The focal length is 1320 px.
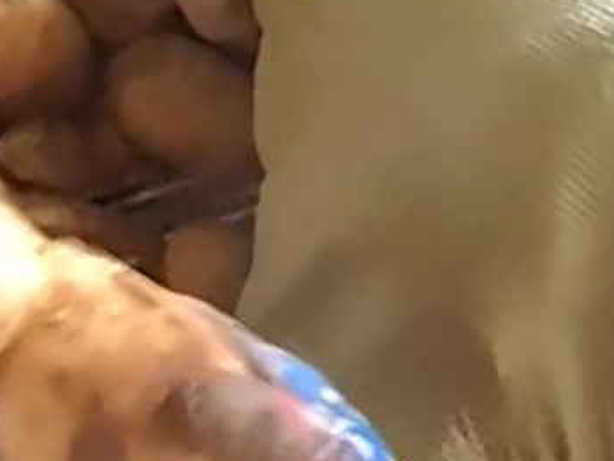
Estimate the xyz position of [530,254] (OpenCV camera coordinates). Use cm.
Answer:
(8.8, 0.9, 52.1)

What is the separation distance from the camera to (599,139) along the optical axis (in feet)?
1.669

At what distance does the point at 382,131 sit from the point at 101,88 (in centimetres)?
24.3

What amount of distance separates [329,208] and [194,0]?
0.192m

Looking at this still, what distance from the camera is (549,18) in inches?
20.40

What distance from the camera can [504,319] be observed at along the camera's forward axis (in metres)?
0.529

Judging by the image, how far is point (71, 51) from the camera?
71.3 cm

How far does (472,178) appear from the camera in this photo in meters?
0.527

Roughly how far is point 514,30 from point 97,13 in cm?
30.7

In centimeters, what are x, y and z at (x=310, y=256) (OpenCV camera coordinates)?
(0.2, 1.1, 57.9)

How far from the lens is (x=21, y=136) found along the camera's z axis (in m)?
0.698

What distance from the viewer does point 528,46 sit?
0.518m

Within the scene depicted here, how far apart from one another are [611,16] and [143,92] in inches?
11.77

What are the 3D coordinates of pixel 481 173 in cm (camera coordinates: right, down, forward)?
(6.9, -2.3, 52.5)

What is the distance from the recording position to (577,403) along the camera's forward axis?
0.552 m

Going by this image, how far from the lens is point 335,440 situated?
39.5 centimetres
